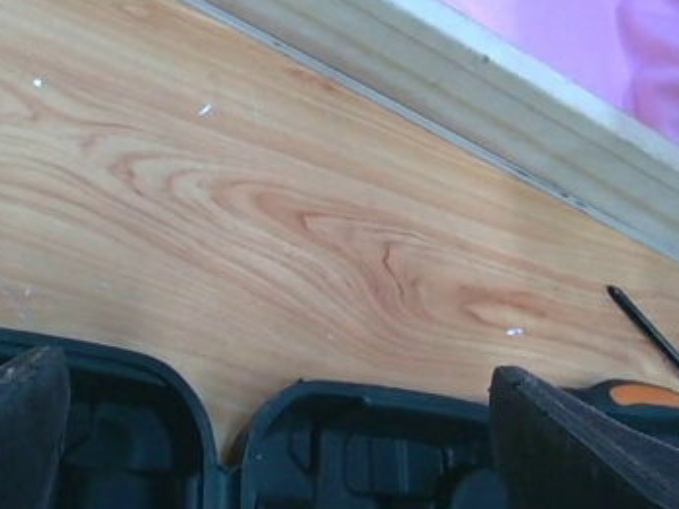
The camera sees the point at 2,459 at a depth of 111 mm.
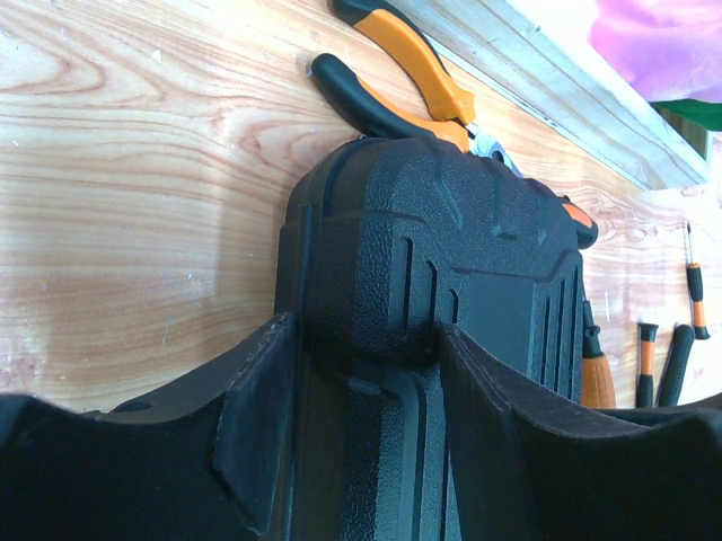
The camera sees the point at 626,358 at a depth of 408 mm.
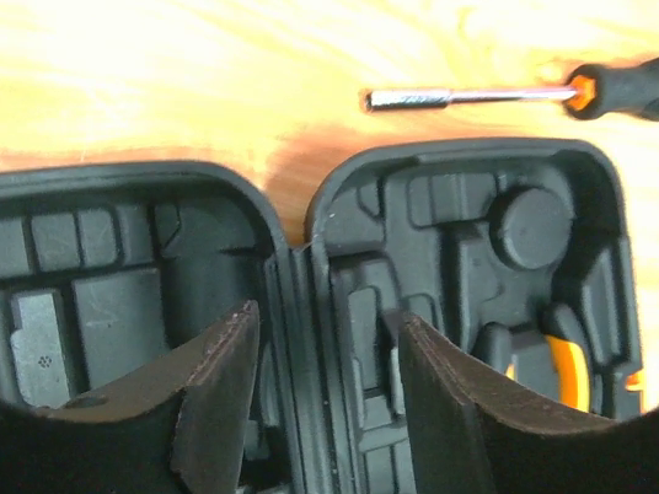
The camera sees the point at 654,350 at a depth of 260 mm.
